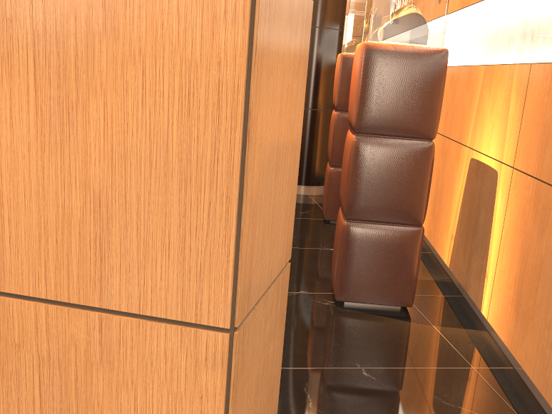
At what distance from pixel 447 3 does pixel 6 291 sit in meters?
2.92

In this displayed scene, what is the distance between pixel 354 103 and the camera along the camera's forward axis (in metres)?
3.45

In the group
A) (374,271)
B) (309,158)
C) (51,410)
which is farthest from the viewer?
(309,158)

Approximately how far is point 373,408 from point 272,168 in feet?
5.93

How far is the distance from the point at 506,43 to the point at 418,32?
0.55 metres

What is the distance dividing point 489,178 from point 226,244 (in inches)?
116

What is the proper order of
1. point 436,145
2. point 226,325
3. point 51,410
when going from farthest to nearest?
point 436,145 > point 51,410 > point 226,325

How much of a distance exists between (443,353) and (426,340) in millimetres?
155

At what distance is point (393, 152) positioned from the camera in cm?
346

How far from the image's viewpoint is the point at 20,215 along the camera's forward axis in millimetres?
976

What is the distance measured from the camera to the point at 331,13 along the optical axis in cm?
661

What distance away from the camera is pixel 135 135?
91cm

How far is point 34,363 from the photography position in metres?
1.02

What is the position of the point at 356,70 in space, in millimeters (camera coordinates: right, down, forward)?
(437, -744, 3464)

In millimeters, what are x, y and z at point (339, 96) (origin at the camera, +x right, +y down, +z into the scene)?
(549, -948, 5461)

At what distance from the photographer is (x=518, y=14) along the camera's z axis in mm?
3358

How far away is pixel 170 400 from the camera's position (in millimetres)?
979

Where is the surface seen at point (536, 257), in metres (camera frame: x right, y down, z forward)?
(1.16, 0.22, 2.76)

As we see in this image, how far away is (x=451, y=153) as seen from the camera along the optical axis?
14.8ft

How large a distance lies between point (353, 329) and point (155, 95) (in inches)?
105

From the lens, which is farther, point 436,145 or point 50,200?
point 436,145

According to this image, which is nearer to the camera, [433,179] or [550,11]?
[550,11]

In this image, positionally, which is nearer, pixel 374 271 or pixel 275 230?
pixel 275 230
